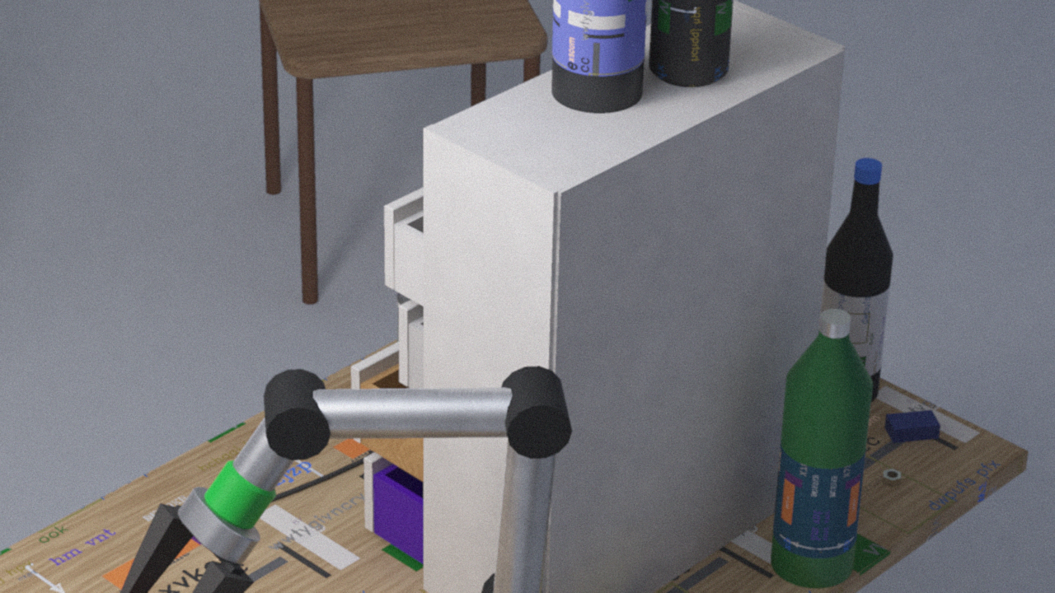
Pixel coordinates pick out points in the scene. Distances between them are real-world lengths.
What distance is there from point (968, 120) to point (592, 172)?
2842mm

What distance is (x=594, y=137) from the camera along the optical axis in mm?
2509

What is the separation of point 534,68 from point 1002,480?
5.283ft

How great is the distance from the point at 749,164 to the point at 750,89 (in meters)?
0.08

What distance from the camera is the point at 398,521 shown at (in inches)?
111.39

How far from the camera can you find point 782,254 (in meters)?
2.74

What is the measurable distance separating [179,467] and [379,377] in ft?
1.04

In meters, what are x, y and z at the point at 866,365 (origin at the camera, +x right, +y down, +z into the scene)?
(0.388, 0.079, 3.081)

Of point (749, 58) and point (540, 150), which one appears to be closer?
point (540, 150)

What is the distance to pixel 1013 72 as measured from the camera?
210.55 inches

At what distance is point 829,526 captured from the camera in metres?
2.78

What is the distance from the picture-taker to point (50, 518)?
4048mm

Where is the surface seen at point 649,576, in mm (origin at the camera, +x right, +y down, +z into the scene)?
(126, 291, 2794)

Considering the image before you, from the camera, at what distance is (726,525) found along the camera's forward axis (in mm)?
2870

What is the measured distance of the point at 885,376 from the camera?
4419 mm

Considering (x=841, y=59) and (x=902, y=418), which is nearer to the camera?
(x=841, y=59)

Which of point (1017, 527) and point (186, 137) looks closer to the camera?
point (1017, 527)
